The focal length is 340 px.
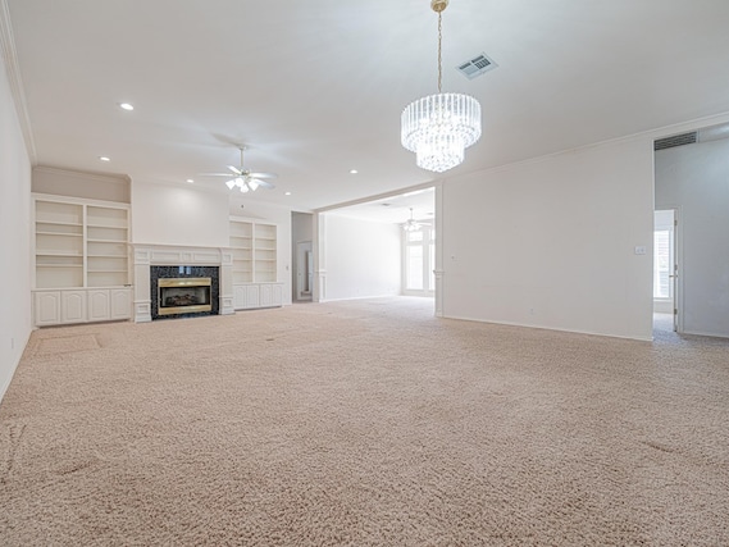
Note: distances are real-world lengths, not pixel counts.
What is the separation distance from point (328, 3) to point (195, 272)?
262 inches

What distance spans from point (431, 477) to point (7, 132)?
4600mm

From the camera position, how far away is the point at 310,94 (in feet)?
12.3

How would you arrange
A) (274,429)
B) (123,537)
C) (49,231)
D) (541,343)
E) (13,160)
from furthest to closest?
(49,231)
(541,343)
(13,160)
(274,429)
(123,537)

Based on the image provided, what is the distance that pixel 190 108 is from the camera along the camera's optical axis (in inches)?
159

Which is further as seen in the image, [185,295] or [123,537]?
[185,295]

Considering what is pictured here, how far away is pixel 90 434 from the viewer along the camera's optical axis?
2.05m

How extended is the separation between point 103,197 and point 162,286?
213cm

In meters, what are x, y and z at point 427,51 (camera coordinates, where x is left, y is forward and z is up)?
(-0.55, 3.01, 1.95)

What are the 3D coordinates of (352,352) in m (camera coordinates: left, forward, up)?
(0.14, 4.14, -0.96)

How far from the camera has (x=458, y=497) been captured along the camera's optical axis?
4.95 ft

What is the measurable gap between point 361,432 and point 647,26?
3.79m

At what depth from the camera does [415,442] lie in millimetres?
1990

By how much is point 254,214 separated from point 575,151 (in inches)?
295

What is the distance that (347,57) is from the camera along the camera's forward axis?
3.08 meters

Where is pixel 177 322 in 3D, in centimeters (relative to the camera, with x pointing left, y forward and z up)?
(378, 681, -98)

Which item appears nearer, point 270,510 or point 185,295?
point 270,510

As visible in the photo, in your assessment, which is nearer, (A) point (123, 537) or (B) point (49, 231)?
(A) point (123, 537)

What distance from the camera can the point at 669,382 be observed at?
10.2 ft

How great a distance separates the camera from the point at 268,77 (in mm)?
3426

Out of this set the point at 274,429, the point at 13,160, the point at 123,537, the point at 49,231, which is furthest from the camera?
the point at 49,231

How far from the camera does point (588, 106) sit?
412 centimetres

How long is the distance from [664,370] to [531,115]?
10.6ft
